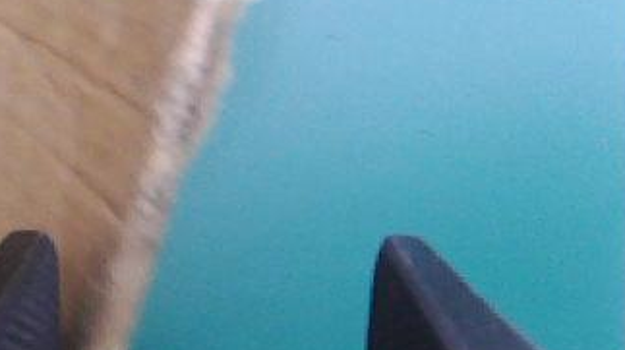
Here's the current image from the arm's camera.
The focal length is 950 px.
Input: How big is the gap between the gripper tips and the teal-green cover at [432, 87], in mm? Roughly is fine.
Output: 127
